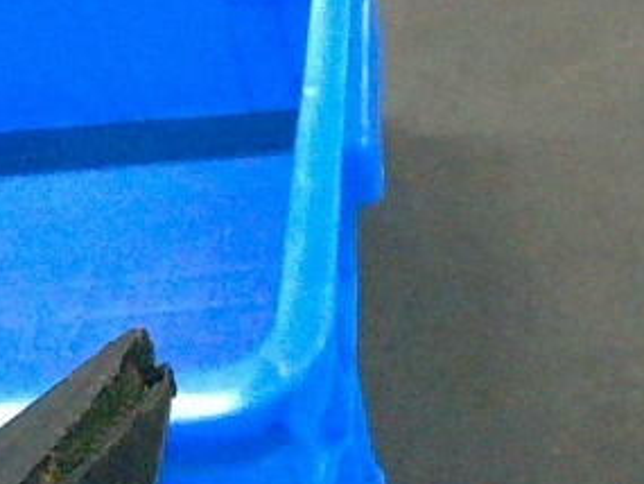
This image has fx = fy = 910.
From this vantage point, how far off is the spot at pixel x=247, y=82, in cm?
54.0 centimeters.
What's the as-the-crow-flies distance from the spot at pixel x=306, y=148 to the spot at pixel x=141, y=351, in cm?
18.0 centimeters.
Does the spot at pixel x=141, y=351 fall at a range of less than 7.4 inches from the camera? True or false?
True.
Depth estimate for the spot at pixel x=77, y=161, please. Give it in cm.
54.8 centimeters.
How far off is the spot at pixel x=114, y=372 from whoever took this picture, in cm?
9.9 centimeters.
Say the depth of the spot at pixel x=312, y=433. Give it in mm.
260 millimeters.
